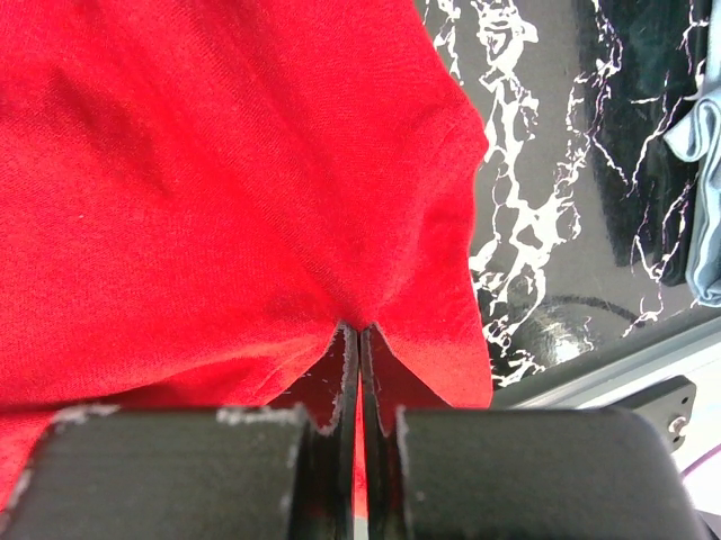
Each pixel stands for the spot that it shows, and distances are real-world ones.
**Question:** distance between point [184, 304] and point [572, 327]?
**Answer:** about 20.5 cm

**Question:** Depth of point [299, 394] from the viewer?
**Answer:** about 8.6 cm

**Question:** Point [184, 304] is it farther from camera than point [594, 61]? Yes or no?
**Answer:** no

**Question:** At what distance from the camera does point [572, 327] appear?
**Answer:** about 24.8 cm

**Question:** Depth reading at point [310, 86]?
**Answer:** about 14.1 cm

**Question:** please estimate depth for point [213, 349]
**Answer:** about 15.2 cm

**Question:** Distance of point [255, 381] from the lens?
**Answer:** about 16.4 cm

